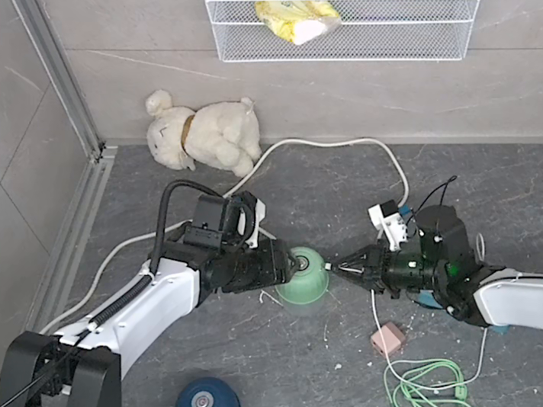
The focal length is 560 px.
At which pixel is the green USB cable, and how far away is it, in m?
(430, 392), 0.880 m
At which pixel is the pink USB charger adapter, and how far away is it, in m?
(389, 338), 0.915 m
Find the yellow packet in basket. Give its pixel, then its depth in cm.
(291, 8), 87.0 cm
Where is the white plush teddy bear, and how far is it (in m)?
(219, 134), 1.110 m
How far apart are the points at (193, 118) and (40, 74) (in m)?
0.301
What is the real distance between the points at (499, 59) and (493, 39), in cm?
6.2
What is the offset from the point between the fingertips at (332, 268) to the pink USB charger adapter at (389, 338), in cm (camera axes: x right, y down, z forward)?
9.4, 11.9, 2.5
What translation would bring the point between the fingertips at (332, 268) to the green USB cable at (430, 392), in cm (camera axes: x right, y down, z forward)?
15.6, 19.5, -1.0
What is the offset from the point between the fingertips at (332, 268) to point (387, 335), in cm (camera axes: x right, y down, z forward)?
9.2, 11.4, 2.5
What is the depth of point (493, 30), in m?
1.058
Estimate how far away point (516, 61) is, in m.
1.096
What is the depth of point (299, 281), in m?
0.893
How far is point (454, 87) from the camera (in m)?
1.174
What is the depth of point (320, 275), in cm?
89.4
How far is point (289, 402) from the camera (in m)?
0.872
